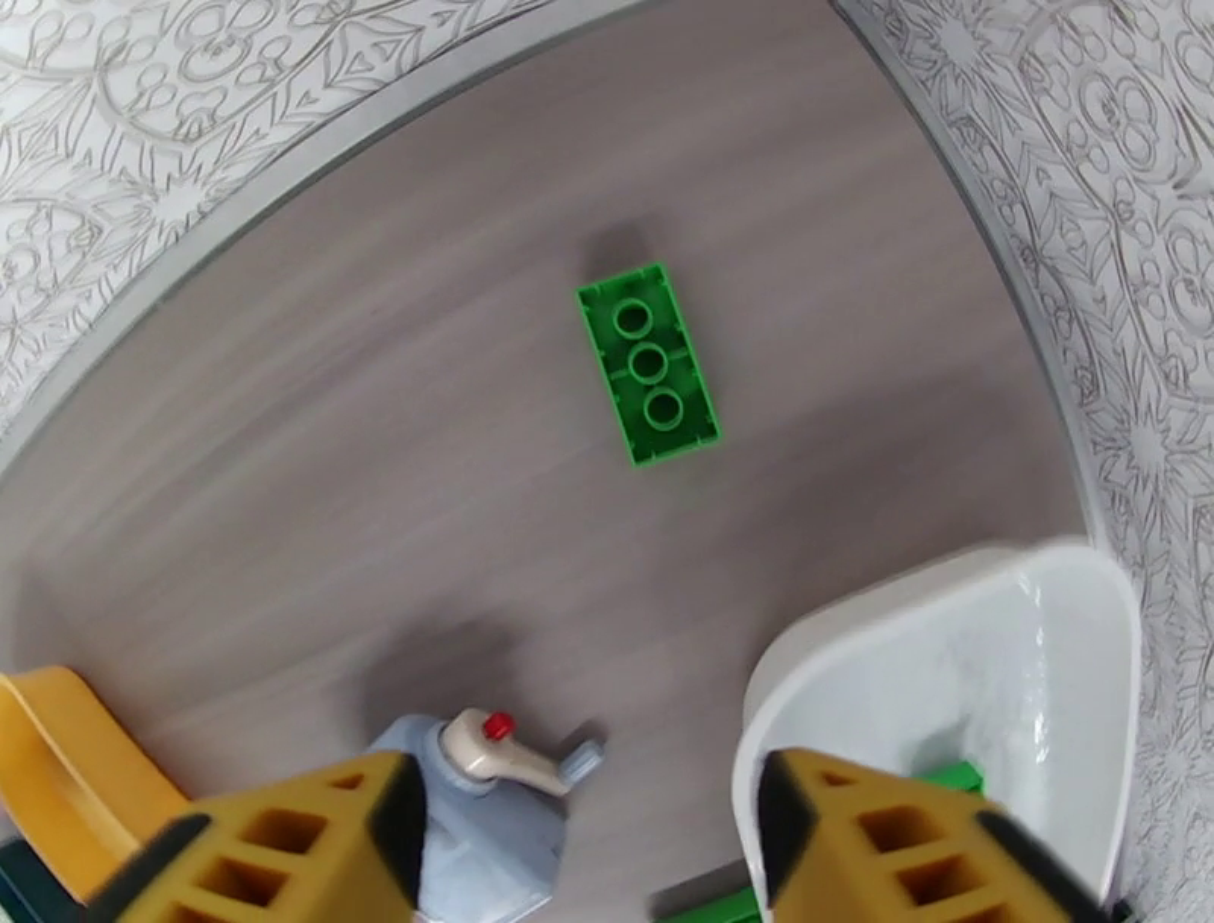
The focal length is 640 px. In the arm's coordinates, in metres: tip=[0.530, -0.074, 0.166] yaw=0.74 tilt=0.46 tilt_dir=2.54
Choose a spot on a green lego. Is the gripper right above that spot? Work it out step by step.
Green lego: at (630, 311)
Spot straight below the gripper: (652, 592)
Error right in the picture ≈ -0.006 m
Error up in the picture ≈ 0.099 m
Picture right, in the arm's axes = (cos(yaw), sin(yaw)) = (cos(0.74), sin(0.74)) = (0.738, 0.674)
Picture up, in the arm's axes = (-sin(yaw), cos(yaw)) = (-0.674, 0.738)
Move = error right * picture right + error up * picture up = -0.006 * (0.738, 0.674) + 0.099 * (-0.674, 0.738) = (-0.071, 0.069) m
Target = tip + move = (0.530, -0.074) + (-0.071, 0.069) = (0.459, -0.005) m
Distance to move = sqrt((-0.071)^2 + 0.069^2) = 0.099 m
Lined up (within 0.02 m)? 0.099 >= 0.02, so no
